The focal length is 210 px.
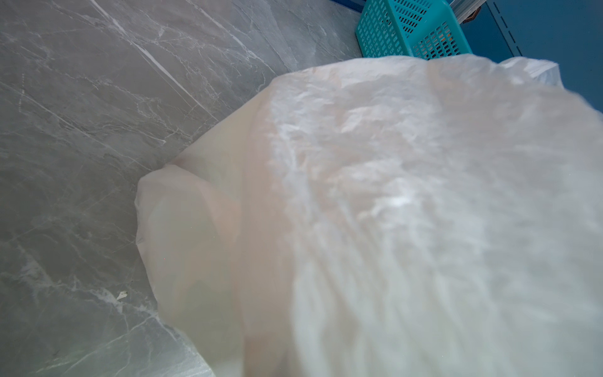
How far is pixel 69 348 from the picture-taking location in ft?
0.570

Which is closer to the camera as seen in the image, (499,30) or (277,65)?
(277,65)

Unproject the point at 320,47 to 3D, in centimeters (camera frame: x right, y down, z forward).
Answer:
(5.1, -26.1, 42.7)

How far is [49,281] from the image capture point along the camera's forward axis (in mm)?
179

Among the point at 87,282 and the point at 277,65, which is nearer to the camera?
the point at 87,282

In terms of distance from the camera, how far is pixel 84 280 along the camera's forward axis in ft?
0.618

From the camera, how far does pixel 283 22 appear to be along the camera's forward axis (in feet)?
1.310

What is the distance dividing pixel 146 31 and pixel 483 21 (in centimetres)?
78.1

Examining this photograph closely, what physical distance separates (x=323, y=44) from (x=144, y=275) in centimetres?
46.8

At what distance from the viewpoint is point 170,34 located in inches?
11.50

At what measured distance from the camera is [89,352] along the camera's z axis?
17.8 centimetres

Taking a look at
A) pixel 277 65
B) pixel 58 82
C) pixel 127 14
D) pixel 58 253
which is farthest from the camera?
pixel 277 65

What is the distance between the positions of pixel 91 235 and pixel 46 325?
0.070m

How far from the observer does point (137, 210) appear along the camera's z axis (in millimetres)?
217

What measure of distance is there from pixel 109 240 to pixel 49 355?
8.7 centimetres

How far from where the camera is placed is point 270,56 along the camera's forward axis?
0.360m

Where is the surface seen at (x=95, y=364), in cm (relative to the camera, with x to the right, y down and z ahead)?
(-16.9, 14.2, 17.7)

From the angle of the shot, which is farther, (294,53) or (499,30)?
(499,30)

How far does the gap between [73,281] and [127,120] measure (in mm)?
158

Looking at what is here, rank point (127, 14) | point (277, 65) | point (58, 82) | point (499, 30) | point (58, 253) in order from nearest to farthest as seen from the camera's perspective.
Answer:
point (58, 253) < point (58, 82) < point (127, 14) < point (277, 65) < point (499, 30)

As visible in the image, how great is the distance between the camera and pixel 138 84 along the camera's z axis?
0.256m

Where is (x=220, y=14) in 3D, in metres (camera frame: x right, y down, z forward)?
(-0.121, -0.257, 0.339)

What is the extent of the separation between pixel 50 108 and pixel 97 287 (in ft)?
0.574
